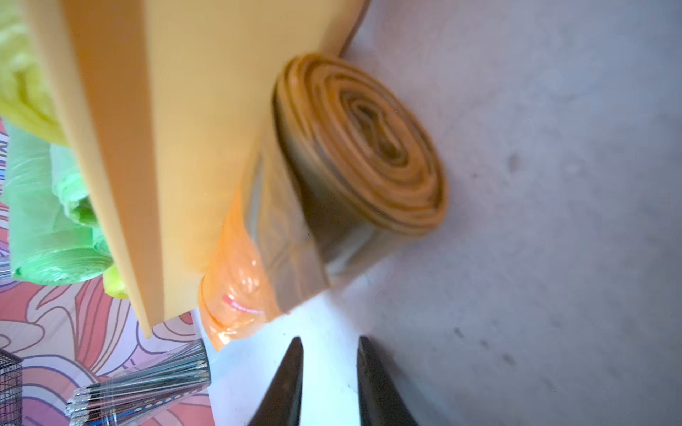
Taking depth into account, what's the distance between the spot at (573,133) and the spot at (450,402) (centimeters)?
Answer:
7.3 cm
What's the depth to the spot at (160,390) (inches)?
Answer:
15.9 in
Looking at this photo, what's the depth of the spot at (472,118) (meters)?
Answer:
0.056 m
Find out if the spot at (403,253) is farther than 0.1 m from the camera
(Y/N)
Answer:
N
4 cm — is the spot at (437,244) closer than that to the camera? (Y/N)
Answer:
N
